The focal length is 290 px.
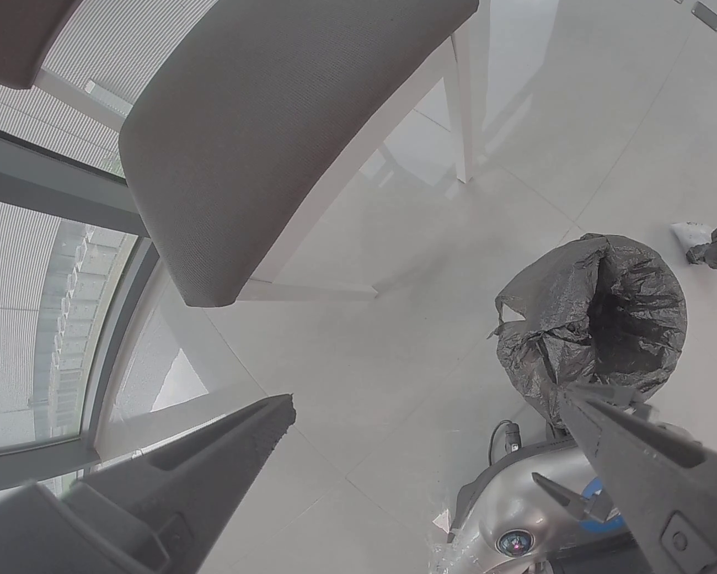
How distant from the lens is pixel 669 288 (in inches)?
9.18

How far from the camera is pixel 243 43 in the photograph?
222mm

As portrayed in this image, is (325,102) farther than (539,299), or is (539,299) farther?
(539,299)

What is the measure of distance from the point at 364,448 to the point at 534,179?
2.362ft

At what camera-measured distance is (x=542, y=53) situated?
0.491 meters

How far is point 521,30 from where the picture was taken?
51.0cm

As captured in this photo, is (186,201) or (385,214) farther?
(385,214)

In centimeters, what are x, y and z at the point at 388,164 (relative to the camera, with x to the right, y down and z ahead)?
(6.4, -28.6, 63.1)

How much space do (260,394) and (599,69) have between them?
1.239m

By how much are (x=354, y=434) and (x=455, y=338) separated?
1.069ft

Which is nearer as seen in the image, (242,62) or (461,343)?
(242,62)

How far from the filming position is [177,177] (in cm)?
22.9

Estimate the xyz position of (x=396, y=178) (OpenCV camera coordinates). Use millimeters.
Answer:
(82, -248, 623)

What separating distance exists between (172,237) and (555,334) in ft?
1.305

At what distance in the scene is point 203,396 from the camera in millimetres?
817

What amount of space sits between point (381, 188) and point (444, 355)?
15.65 inches

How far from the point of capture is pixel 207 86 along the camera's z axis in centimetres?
23.2

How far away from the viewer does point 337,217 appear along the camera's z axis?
26.41 inches

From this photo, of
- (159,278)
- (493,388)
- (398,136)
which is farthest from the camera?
(159,278)

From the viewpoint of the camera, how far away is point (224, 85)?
0.725 ft

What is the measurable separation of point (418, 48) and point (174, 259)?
0.257 m

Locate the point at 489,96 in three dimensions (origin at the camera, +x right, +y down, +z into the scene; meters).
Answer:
(0.300, -0.458, 0.546)

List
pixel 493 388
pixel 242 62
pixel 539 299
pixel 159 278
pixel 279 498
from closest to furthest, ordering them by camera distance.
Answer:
pixel 242 62 < pixel 539 299 < pixel 493 388 < pixel 279 498 < pixel 159 278
